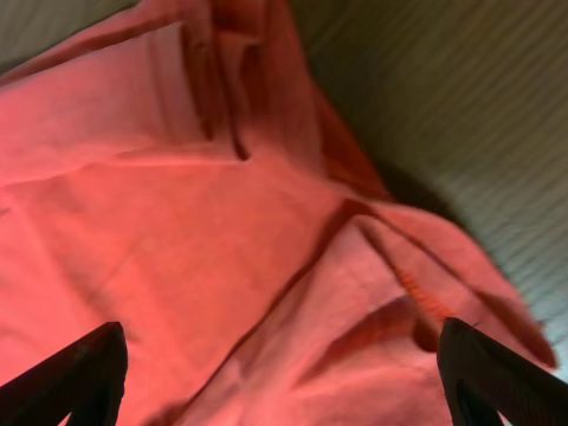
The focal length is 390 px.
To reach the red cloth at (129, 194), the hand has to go left.
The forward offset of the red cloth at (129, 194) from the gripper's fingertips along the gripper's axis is 9.9 cm.
